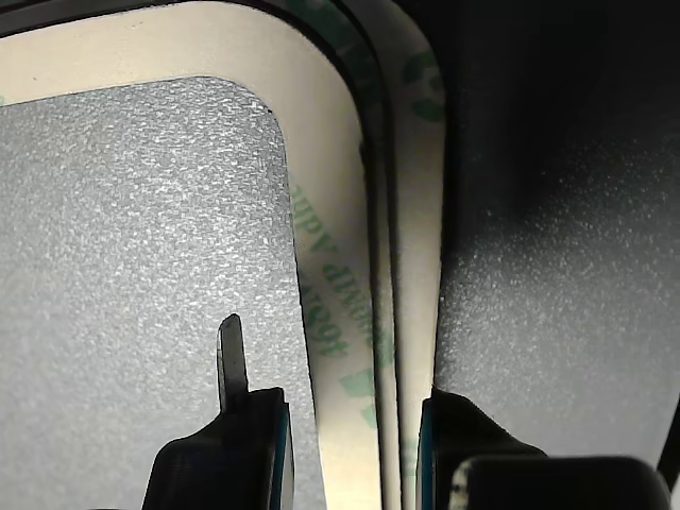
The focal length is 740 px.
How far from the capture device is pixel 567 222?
0.140 meters

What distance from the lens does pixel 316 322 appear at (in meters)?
0.116

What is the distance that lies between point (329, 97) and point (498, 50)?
42 mm

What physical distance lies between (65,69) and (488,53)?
2.83 inches

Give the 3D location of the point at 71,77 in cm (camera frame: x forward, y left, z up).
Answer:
(9.4, 4.0, 2.8)

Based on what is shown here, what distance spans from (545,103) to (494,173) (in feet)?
0.056

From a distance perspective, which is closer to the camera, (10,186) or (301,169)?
(301,169)

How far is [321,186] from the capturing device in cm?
10.4

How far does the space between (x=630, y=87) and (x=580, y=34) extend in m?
0.015

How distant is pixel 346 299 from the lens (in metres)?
0.114

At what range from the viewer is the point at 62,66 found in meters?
0.093

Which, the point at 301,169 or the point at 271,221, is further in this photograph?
the point at 271,221

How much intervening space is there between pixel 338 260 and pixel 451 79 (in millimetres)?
41

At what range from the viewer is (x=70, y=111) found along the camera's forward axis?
0.131 metres

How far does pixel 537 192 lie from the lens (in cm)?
13.7

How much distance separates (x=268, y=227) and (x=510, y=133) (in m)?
0.050

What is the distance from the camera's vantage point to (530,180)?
13.5 centimetres

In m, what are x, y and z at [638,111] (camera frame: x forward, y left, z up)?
(0.126, -0.054, 0.031)

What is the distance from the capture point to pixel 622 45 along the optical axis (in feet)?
0.391

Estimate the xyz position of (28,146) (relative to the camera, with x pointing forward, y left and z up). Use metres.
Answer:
(0.135, 0.067, 0.026)

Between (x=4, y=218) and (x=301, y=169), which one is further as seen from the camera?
(x=4, y=218)
